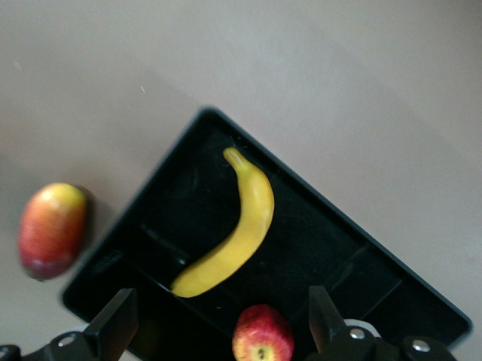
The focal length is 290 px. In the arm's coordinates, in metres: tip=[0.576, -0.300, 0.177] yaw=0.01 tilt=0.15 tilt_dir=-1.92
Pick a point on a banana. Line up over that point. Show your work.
Banana: pixel (253, 218)
Going straight down, the gripper lands at: (241, 207)
Offset right in the picture ≈ 0.013 m
Offset up in the picture ≈ -0.010 m
Picture right, in the arm's axes = (cos(yaw), sin(yaw)) = (cos(0.01), sin(0.01)) = (1.000, 0.010)
Picture up, in the arm's axes = (-sin(yaw), cos(yaw)) = (-0.010, 1.000)
Move = offset right × picture right + offset up × picture up = 0.013 × (1.000, 0.010) + (-0.010) × (-0.010, 1.000) = (0.013, -0.010) m
New position = tip + move = (0.576, -0.300) + (0.013, -0.010) = (0.589, -0.310) m
Distance to move = √(0.013² + (-0.010)²) = 0.016 m
Already lined up (within 0.02 m)? 0.016 < 0.02, so yes
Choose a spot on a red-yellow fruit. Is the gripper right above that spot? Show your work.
Red-yellow fruit: pixel (51, 229)
Going straight down, the gripper lands at: (241, 207)
Offset right in the picture ≈ -0.208 m
Offset up in the picture ≈ -0.019 m
Picture right, in the arm's axes = (cos(yaw), sin(yaw)) = (cos(0.01), sin(0.01)) = (1.000, 0.010)
Picture up, in the arm's axes = (-sin(yaw), cos(yaw)) = (-0.010, 1.000)
Move = offset right × picture right + offset up × picture up = -0.208 × (1.000, 0.010) + (-0.019) × (-0.010, 1.000) = (-0.208, -0.021) m
New position = tip + move = (0.576, -0.300) + (-0.208, -0.021) = (0.368, -0.321) m
Distance to move = √((-0.208)² + (-0.021)²) = 0.209 m
Lined up (within 0.02 m)? 0.209 ≥ 0.02, so no
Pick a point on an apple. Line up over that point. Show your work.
Apple: pixel (260, 336)
Going straight down, the gripper lands at: (241, 207)
Offset right in the picture ≈ 0.021 m
Offset up in the picture ≈ -0.138 m
Picture right, in the arm's axes = (cos(yaw), sin(yaw)) = (cos(0.01), sin(0.01)) = (1.000, 0.010)
Picture up, in the arm's axes = (-sin(yaw), cos(yaw)) = (-0.010, 1.000)
Move = offset right × picture right + offset up × picture up = 0.021 × (1.000, 0.010) + (-0.138) × (-0.010, 1.000) = (0.022, -0.138) m
New position = tip + move = (0.576, -0.300) + (0.022, -0.138) = (0.598, -0.438) m
Distance to move = √(0.022² + (-0.138)²) = 0.140 m
Already lined up (within 0.02 m)? 0.140 ≥ 0.02, so no
